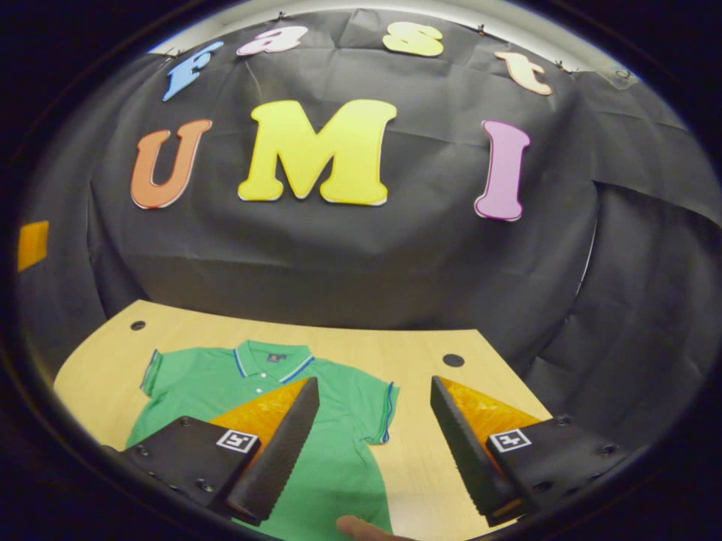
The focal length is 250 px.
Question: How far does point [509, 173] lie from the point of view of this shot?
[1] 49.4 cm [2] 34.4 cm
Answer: 1

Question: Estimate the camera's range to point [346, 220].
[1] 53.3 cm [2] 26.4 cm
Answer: 1

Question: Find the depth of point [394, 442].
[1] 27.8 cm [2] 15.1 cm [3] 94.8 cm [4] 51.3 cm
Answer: 1

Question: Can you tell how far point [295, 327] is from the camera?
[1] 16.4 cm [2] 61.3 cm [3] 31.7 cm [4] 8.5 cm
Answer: 2

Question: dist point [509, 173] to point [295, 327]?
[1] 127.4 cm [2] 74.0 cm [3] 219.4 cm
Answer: 2

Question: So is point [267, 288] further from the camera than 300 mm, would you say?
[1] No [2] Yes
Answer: 2

